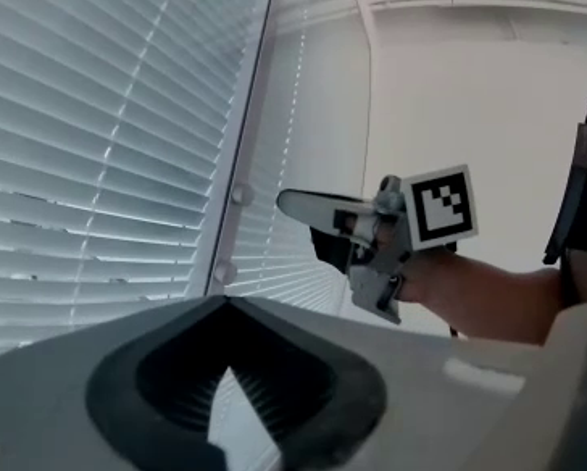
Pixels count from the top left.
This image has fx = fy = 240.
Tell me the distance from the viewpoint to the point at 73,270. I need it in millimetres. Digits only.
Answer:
166
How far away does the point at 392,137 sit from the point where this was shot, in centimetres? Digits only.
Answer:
152.7
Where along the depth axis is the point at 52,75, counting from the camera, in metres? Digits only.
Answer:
0.099
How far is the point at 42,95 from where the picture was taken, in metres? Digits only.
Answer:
0.099
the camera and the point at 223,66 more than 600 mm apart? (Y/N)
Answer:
N
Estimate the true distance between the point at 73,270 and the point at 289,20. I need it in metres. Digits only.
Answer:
0.595
